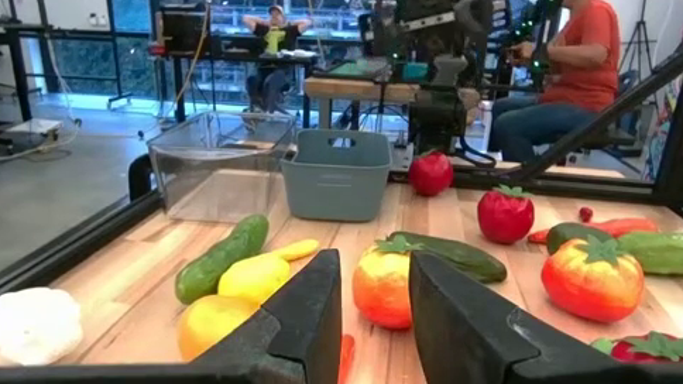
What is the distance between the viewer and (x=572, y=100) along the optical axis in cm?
219.0

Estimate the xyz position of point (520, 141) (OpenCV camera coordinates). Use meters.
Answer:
(0.865, -0.243, 2.234)

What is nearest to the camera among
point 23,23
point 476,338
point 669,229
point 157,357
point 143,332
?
point 476,338

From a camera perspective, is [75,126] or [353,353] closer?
[353,353]

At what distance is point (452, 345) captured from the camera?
77 millimetres

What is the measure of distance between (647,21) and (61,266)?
5.291m

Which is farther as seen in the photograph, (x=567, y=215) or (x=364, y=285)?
(x=567, y=215)

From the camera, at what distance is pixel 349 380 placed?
0.330 meters

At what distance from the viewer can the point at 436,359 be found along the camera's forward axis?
85 mm

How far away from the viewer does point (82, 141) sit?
3966mm

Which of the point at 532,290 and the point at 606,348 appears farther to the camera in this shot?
the point at 532,290

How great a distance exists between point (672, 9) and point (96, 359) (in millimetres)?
5402

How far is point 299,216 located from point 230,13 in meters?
4.168

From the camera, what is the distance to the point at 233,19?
14.014 feet

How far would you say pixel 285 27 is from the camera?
3692mm

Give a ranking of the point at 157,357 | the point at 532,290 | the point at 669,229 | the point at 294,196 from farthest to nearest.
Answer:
the point at 669,229 > the point at 294,196 > the point at 532,290 > the point at 157,357

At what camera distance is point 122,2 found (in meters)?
4.462

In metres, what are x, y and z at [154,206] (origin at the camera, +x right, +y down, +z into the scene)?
(-0.249, 0.020, 0.603)

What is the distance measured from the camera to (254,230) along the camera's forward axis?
1.596 ft

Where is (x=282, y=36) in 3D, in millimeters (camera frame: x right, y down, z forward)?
(-471, -1247, 3651)

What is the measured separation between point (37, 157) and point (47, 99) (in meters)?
1.788

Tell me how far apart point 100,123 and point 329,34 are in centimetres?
245.1

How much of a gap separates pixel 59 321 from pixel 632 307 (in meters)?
0.456
